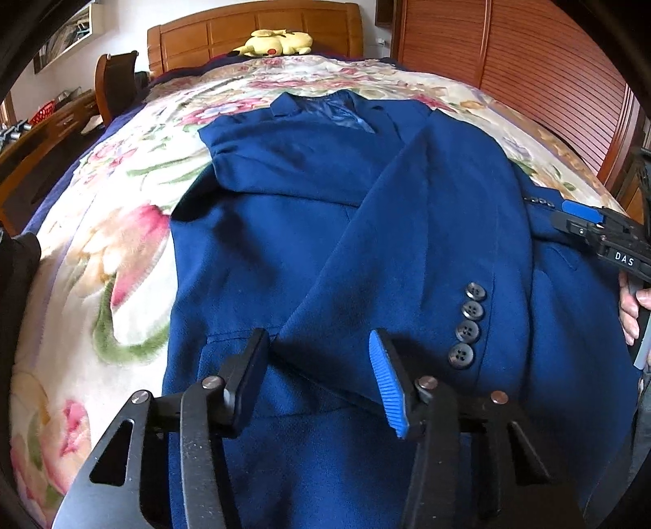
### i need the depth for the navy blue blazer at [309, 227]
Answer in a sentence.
Looking through the camera, the navy blue blazer at [309, 227] is about 7.0 inches away.

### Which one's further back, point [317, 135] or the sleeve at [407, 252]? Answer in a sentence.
Checking point [317, 135] against the sleeve at [407, 252], the farther from the camera turns out to be point [317, 135].

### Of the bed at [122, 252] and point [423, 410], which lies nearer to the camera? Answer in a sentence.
Comparing the bed at [122, 252] and point [423, 410], the smaller distance from the camera belongs to point [423, 410].

